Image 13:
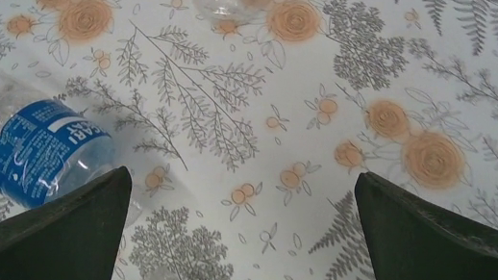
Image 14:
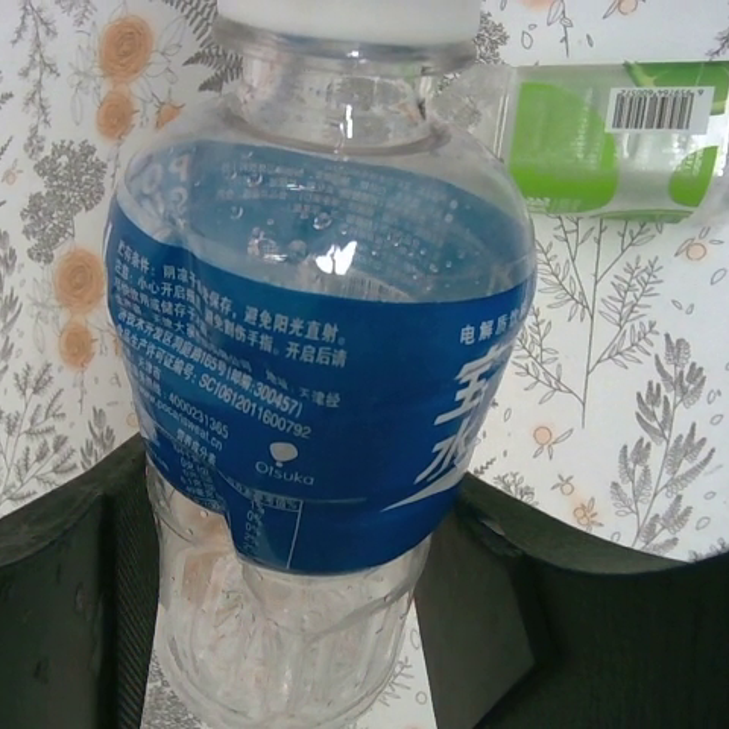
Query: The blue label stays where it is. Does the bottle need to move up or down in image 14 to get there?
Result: down
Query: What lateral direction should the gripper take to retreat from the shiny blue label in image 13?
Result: right
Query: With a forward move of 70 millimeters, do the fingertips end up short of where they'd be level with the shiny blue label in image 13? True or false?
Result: false
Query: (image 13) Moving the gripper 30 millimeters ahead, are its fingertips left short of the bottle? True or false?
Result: true
